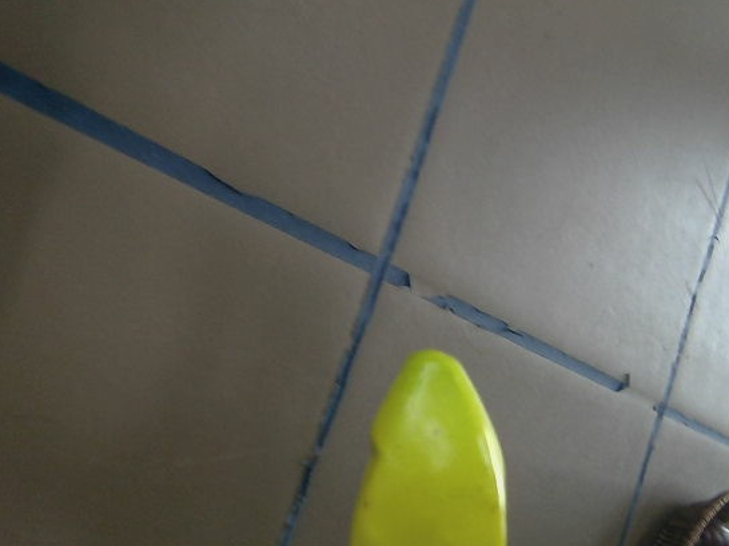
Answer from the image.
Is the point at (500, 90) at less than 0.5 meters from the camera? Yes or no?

Yes

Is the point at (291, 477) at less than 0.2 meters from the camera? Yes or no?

No

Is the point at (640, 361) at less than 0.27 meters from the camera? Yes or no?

No

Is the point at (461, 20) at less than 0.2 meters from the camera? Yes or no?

No

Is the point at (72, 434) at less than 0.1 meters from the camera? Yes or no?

No

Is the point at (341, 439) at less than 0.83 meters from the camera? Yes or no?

Yes

